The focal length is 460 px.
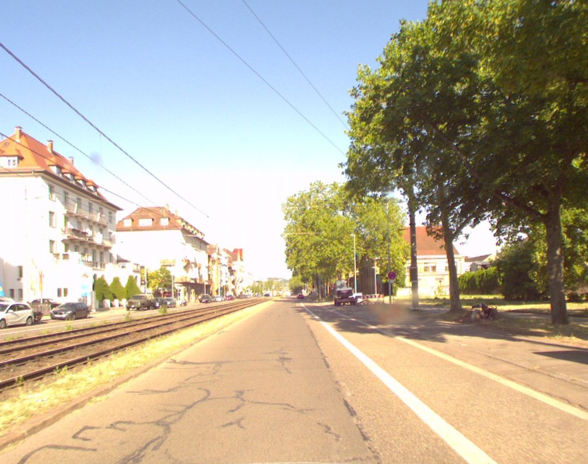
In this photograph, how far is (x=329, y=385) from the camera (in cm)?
718

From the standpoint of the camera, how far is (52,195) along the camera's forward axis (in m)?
55.5

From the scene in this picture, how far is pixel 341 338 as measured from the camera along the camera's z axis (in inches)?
595

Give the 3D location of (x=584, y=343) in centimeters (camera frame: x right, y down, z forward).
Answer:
(747, 286, 1192)

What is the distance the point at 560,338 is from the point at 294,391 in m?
9.64

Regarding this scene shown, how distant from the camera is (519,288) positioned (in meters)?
42.0

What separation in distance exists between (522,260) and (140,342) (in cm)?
3663

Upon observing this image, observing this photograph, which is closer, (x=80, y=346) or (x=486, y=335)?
(x=80, y=346)

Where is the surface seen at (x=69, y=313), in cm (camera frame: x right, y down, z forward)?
(-1791, 644, 3548)

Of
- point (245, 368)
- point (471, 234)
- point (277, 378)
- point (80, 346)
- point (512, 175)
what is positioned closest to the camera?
point (277, 378)

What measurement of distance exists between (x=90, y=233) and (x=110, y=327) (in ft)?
147

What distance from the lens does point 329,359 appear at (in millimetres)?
10120

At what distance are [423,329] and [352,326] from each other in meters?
3.83

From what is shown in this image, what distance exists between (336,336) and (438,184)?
1268 centimetres

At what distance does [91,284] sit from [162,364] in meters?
50.8

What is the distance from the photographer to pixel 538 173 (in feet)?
46.9

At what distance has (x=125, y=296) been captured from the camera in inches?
2454

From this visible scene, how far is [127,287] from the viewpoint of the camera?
222 feet

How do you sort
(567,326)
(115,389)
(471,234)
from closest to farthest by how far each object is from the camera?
(115,389), (567,326), (471,234)

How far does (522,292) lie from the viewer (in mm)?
41547

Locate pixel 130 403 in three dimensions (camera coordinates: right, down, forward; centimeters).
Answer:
(-229, 237, 611)

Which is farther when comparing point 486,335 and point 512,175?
point 512,175

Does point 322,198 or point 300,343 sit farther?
point 322,198
